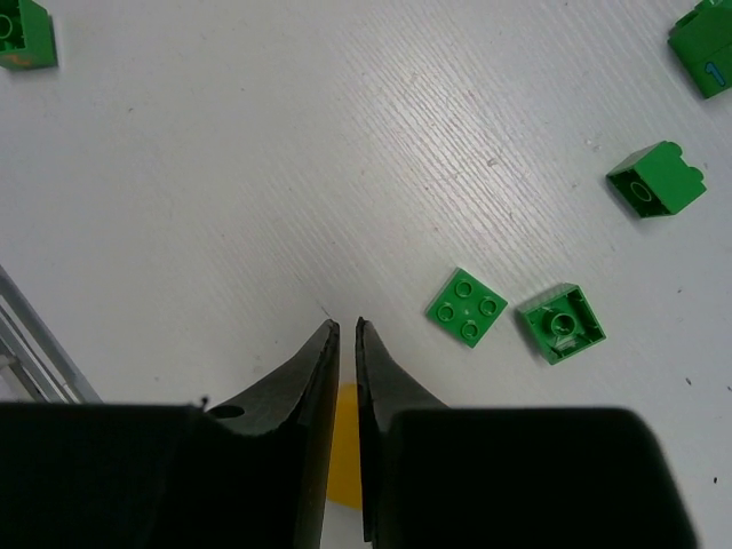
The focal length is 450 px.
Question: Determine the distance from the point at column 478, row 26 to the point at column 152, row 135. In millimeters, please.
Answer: 201 millimeters.

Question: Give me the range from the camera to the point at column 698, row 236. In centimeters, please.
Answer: 24.2 centimeters.

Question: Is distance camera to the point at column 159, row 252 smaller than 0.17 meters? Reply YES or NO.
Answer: NO.

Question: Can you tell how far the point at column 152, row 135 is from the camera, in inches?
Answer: 10.7 inches.

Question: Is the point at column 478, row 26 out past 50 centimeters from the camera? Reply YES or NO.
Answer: NO.

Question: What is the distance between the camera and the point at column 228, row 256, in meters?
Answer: 0.273 meters.

